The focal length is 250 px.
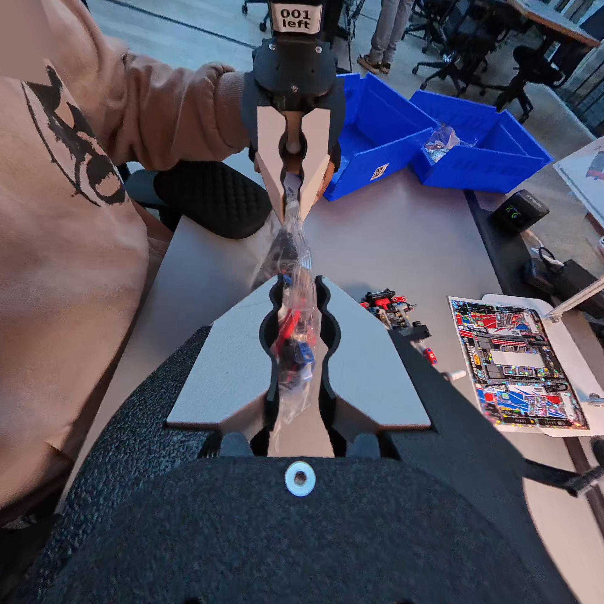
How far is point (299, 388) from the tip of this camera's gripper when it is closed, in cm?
8.4

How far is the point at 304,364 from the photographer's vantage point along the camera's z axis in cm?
17.1

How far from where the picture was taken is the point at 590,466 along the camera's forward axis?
34.1cm

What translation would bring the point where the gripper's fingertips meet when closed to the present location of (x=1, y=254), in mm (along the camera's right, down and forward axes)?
(-225, -22, 37)

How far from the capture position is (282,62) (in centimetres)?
22.0

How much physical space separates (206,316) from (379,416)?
295 millimetres

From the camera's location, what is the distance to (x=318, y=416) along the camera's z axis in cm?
29.5

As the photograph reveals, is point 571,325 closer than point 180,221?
No

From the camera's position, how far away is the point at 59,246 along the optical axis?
23.2cm

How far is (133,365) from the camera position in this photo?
279mm

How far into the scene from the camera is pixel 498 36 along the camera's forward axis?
2.59 meters

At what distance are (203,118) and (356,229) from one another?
0.936ft

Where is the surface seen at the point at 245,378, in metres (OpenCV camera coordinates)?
(-0.017, 0.023, 0.075)

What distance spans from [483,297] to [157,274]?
530mm

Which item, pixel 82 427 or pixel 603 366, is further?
pixel 603 366

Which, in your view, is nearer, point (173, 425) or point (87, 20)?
point (173, 425)

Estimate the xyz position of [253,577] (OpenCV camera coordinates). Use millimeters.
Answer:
(-7, 42, 38)

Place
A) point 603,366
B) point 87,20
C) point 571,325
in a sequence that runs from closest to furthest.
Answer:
point 87,20
point 603,366
point 571,325

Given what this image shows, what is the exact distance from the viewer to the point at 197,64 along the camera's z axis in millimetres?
1969

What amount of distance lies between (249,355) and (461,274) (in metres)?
0.50

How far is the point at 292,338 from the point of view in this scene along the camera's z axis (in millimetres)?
167

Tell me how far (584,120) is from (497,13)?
252.6 centimetres

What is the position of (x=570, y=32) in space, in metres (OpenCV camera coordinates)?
(2.230, -2.238, 2.102)

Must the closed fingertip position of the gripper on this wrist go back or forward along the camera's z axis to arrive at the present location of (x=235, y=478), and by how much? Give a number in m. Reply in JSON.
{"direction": "back", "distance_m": 0.103}

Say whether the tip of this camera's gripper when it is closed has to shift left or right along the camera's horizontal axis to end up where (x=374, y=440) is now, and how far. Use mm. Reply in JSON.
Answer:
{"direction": "right", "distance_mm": 17}

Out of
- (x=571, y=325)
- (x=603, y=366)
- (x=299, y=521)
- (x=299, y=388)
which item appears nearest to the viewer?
(x=299, y=521)

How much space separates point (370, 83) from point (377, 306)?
54.6 centimetres
